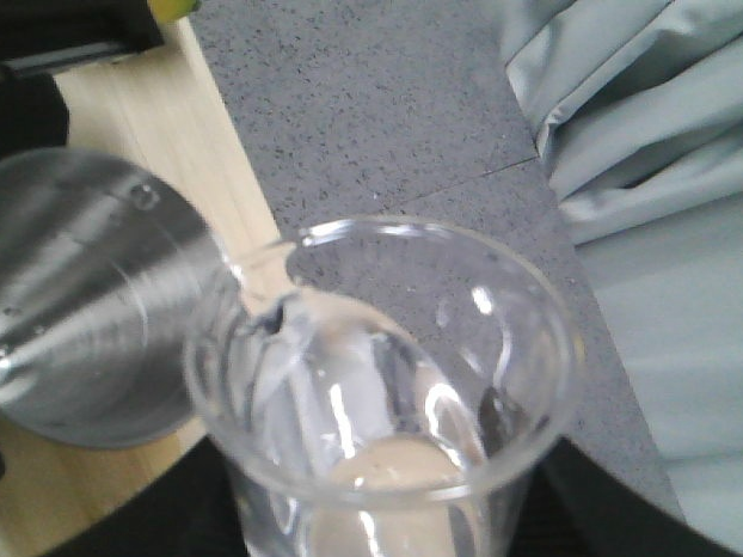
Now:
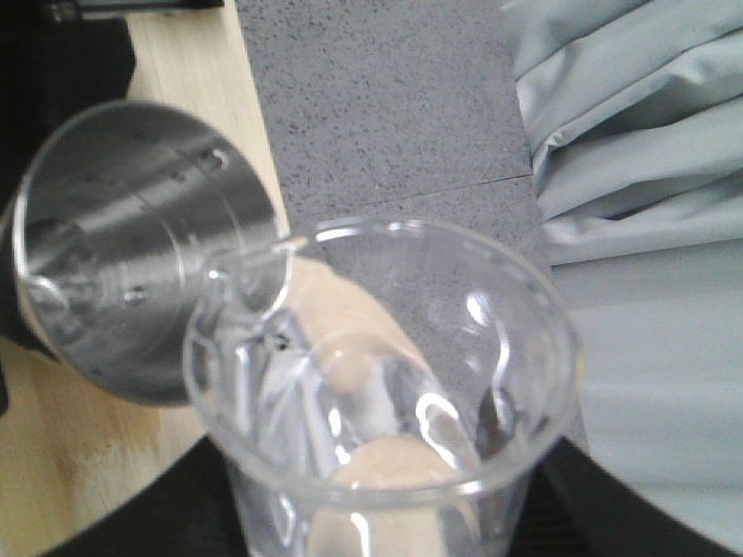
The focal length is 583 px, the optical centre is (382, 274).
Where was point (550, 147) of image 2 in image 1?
[551, 126]
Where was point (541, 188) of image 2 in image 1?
[551, 168]
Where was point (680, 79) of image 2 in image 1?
[669, 33]
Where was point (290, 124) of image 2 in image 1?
[276, 149]
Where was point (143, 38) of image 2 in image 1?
[110, 88]
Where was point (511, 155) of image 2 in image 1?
[513, 141]
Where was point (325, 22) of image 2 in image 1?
[295, 43]
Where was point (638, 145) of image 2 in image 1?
[640, 107]
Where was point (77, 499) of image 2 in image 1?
hidden
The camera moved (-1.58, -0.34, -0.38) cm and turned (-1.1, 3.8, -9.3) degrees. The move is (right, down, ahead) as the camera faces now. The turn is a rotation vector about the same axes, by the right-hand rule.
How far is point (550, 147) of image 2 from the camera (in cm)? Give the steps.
Same point in image 1: (551, 126)
Lens distortion: small
Without the rotation = (551, 126) rotated by (1.1, -3.8, 9.3) degrees = (533, 143)
Parallax in x = 533 - 550 = -17 px
Pixels from centre = 533 - 382 = 151 px
Depth = (focal length * move right - pixels from centre * move ahead) / parallax = (583 * (-1.58) - 151 * (-0.38)) / (-17) = (-921.14 - (-57.38)) / (-17) = -863.76 / (-17) = 50.8 cm
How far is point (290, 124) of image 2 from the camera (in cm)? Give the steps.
Same point in image 1: (276, 149)
Lens distortion: small
Without the rotation = (276, 149) rotated by (1.1, -3.8, 9.3) degrees = (258, 117)
Parallax in x = 258 - 290 = -32 px
Pixels from centre = 258 - 382 = -124 px
Depth = (focal length * move right - pixels from centre * move ahead) / parallax = (583 * (-1.58) - (-124) * (-0.38)) / (-32) = (-921.14 - 47.12) / (-32) = -968.26 / (-32) = 30.3 cm
